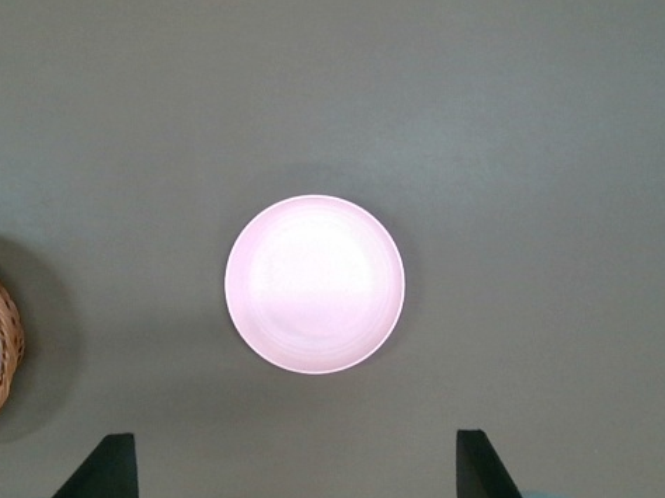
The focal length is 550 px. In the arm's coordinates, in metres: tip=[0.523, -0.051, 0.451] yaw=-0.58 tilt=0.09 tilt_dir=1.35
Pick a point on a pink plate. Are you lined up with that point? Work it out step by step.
Pink plate: at (316, 272)
Spot straight below the gripper: (333, 283)
Offset right in the image ≈ -0.018 m
Offset up in the image ≈ 0.013 m
Image right, in the arm's axes = (cos(yaw), sin(yaw)) = (cos(-0.58), sin(-0.58)) = (0.836, -0.548)
Image up, in the arm's axes = (-sin(yaw), cos(yaw)) = (0.548, 0.836)
Move = offset right · image right + offset up · image up = -0.018 · (0.836, -0.548) + 0.013 · (0.548, 0.836) = (-0.008, 0.021) m
Goal = tip + move = (0.523, -0.051) + (-0.008, 0.021) = (0.515, -0.030) m
Distance to move = √((-0.008)² + 0.021²) = 0.022 m
Lined up (within 0.02 m)? 0.022 ≥ 0.02, so no
